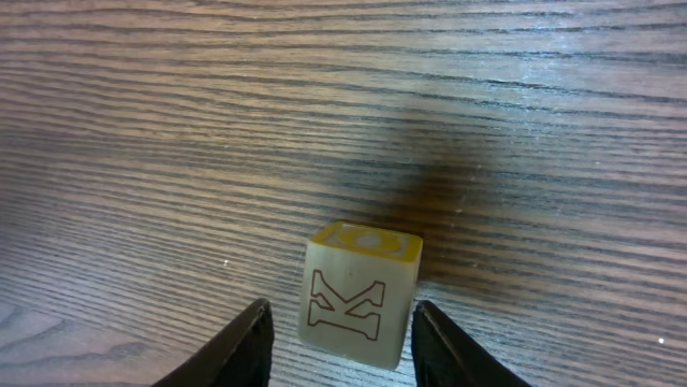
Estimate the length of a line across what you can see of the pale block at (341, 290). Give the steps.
Actual size ≈ 2.9 cm
Edges: (303, 284), (411, 303)
Apparent size = sqrt((411 - 303)^2 + (303 - 284)^2) = 110 px
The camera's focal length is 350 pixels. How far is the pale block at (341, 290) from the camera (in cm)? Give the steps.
Distance = focal length * actual size / apparent size = 350 * 2.9 / 110 = 9.2 cm
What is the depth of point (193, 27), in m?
0.131
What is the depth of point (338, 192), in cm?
12.2
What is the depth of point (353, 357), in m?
0.094
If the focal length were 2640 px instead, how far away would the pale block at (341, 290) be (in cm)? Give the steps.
Distance = focal length * actual size / apparent size = 2640 * 2.9 / 110 = 69.6 cm
